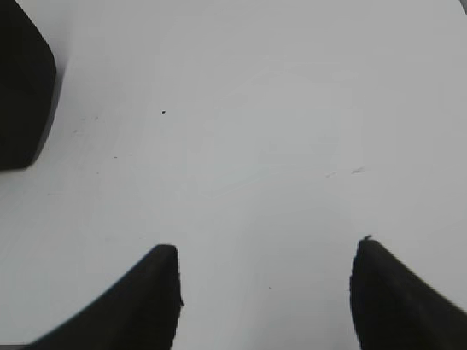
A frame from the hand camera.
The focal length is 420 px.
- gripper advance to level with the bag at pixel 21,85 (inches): 12.3
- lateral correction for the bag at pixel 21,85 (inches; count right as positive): -8.9
